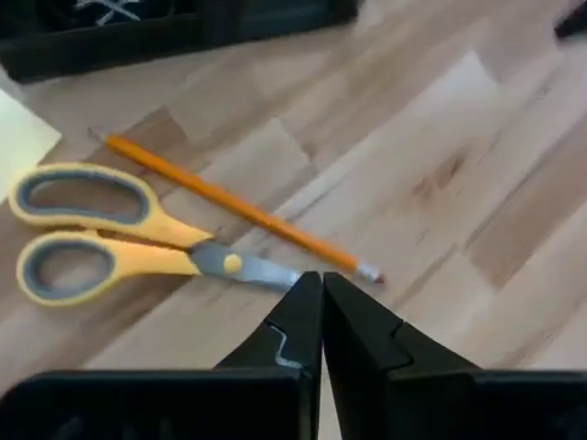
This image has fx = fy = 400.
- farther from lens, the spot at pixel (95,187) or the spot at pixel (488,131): the spot at pixel (488,131)
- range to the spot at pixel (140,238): 21.4 cm
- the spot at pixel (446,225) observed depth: 25.5 cm
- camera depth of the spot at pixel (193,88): 23.2 cm
